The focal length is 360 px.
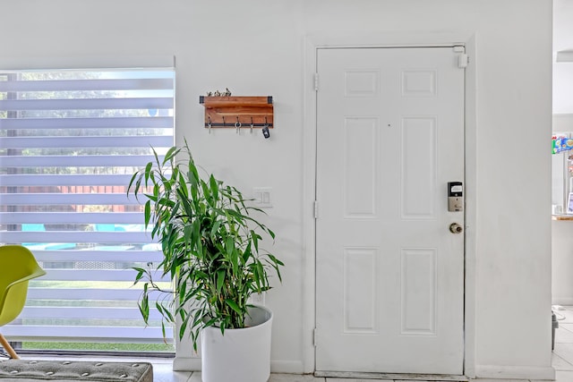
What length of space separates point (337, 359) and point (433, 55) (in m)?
1.99

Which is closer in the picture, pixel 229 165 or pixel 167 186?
pixel 167 186

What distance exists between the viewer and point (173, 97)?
8.02 ft

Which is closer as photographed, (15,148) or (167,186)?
(167,186)

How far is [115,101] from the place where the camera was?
2.46 meters

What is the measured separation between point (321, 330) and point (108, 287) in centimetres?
148

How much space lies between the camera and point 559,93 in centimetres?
382

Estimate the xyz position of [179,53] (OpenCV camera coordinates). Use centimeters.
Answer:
(-69, -89, 232)

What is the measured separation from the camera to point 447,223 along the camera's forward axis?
2229mm

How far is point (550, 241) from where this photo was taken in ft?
7.19

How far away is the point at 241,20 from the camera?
229 cm

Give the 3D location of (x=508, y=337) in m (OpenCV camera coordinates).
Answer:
(1.38, 0.91, 2.22)

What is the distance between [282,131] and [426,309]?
4.71ft

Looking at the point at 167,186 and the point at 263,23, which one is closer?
the point at 167,186

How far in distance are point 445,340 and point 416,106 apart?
1.46 meters

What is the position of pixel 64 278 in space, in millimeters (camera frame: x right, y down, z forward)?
(-1526, 604, 2477)

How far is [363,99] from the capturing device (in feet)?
7.37

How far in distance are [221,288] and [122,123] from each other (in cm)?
137

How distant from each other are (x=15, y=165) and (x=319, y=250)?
2172 mm

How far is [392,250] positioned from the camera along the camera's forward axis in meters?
2.24

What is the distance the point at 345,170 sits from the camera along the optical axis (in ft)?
7.41
